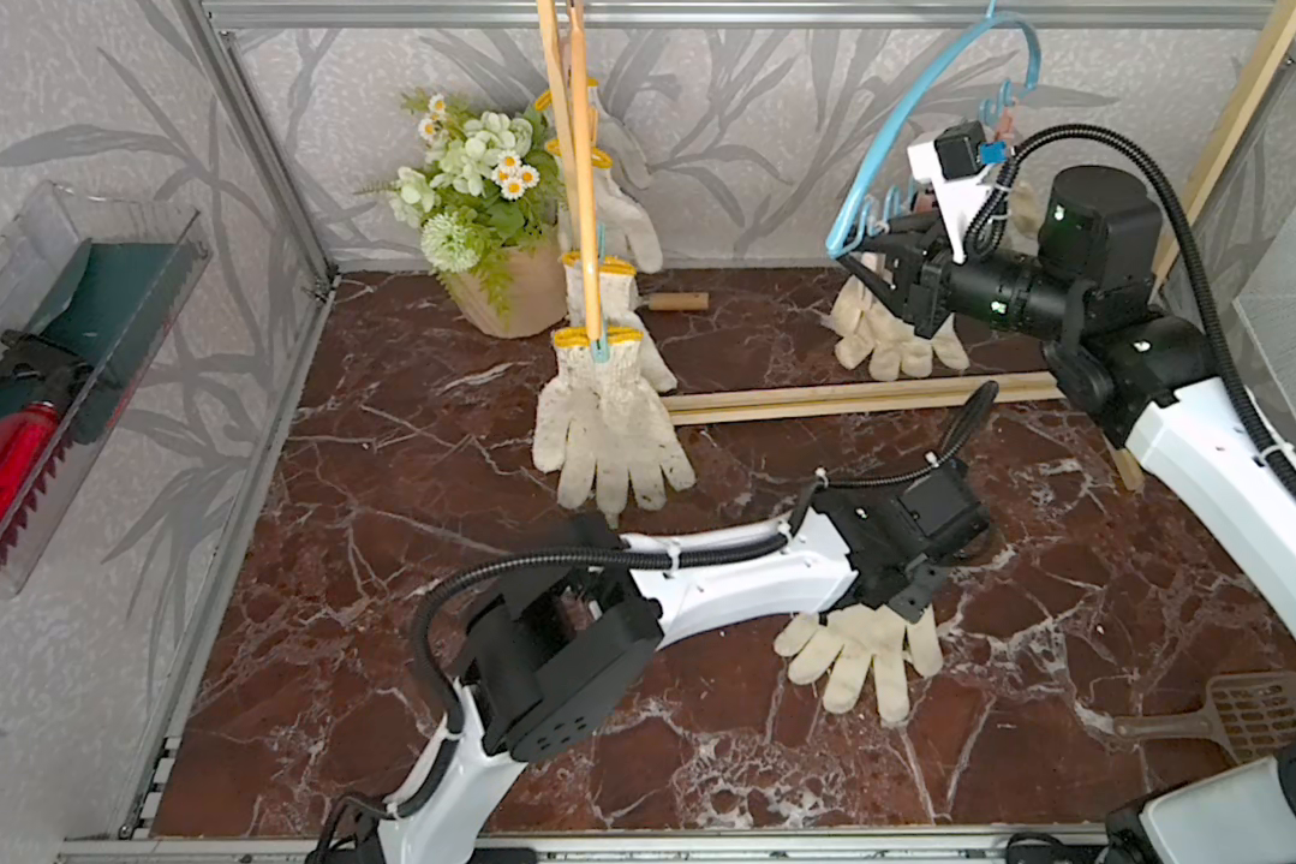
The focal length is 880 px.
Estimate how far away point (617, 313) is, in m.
0.800
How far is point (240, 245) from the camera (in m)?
1.082
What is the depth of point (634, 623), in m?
0.492
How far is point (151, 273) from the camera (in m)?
0.720
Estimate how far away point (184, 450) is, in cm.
95.9
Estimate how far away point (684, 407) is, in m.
1.070
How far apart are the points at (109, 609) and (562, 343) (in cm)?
53.3
